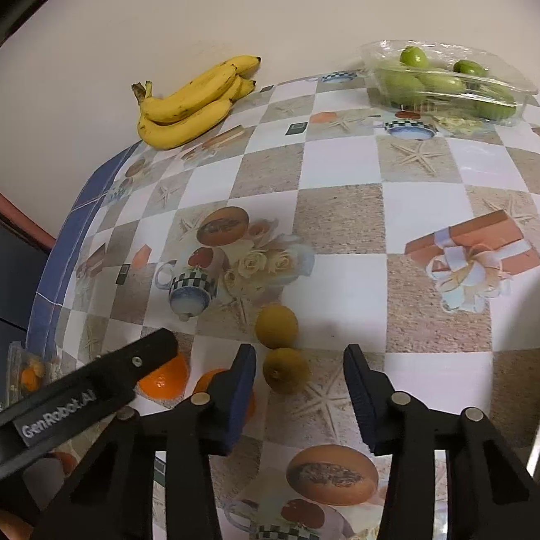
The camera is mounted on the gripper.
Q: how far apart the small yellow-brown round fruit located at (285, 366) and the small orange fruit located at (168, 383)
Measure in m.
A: The distance is about 0.083 meters.
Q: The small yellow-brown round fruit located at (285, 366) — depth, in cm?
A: Roughly 12.6 centimeters from the viewpoint.
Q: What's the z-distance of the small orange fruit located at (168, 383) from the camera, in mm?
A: It's about 142 millimeters away.
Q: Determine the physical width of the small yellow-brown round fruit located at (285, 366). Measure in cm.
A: Probably around 2.4 centimeters.
